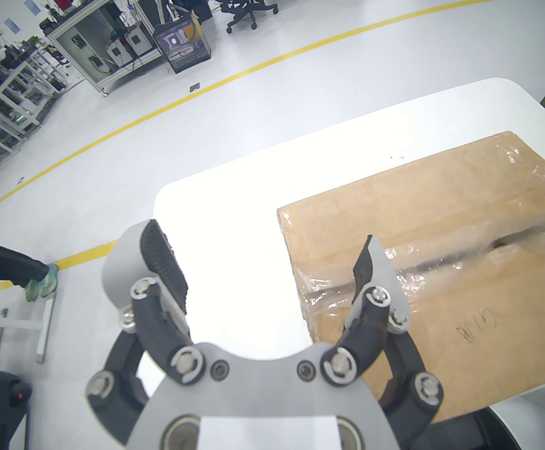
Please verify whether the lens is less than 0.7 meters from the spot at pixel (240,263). Yes.
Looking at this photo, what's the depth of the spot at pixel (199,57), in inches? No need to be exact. 87 inches.
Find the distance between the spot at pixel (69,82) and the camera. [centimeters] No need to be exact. 349 centimeters.
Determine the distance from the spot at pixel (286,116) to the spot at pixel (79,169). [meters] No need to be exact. 2.17 meters.
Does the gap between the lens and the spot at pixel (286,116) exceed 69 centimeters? Yes.
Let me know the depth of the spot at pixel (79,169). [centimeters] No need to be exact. 202 centimeters.
